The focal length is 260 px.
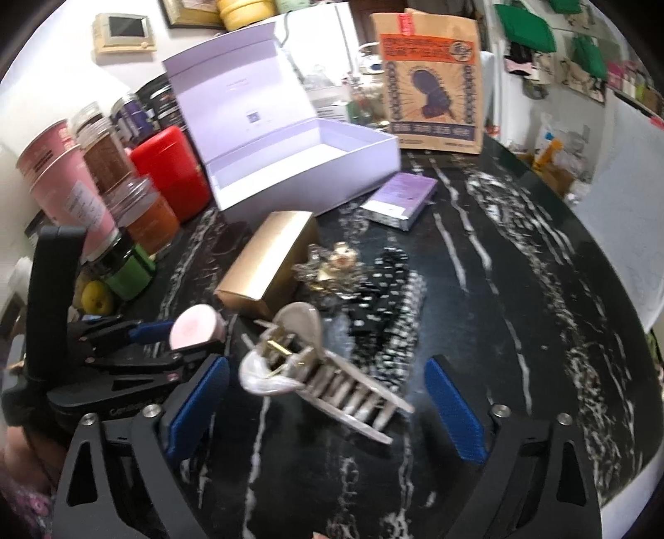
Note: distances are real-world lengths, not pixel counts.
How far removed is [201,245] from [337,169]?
0.653ft

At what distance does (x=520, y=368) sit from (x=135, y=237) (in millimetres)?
435

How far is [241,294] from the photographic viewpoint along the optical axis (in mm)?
179

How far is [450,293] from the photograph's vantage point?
0.183 m

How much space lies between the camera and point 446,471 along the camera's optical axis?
0.106 meters

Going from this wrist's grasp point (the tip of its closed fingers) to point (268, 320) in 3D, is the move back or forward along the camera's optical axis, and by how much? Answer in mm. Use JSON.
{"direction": "forward", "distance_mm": 61}

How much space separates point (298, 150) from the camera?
0.431 m

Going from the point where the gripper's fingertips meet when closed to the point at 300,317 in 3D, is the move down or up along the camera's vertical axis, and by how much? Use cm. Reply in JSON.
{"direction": "up", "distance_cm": 1.9}

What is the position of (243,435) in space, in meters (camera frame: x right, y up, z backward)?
(-0.057, -0.104, -0.146)

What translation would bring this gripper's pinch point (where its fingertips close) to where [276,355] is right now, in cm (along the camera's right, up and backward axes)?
(-2.8, -0.2, 0.0)

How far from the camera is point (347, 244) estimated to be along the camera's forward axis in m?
0.244

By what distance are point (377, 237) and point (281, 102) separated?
0.343m

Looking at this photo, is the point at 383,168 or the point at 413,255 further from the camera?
the point at 383,168

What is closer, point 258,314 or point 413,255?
point 258,314

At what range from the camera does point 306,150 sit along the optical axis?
16.95 inches

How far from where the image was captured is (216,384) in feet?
0.306

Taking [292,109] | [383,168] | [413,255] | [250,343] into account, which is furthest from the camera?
[292,109]

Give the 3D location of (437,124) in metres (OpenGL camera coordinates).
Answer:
(0.168, 0.242, -0.309)

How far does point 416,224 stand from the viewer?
0.242 m

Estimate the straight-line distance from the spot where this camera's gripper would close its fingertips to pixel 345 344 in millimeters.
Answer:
50

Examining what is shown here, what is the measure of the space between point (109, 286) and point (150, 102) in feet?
1.170

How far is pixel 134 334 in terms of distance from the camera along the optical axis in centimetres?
16.4

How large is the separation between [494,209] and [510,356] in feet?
0.578

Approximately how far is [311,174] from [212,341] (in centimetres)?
18.7

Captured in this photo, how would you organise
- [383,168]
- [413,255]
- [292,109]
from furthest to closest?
[292,109] → [383,168] → [413,255]

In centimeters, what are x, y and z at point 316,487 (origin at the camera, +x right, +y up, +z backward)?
(-0.6, -12.2, -11.6)
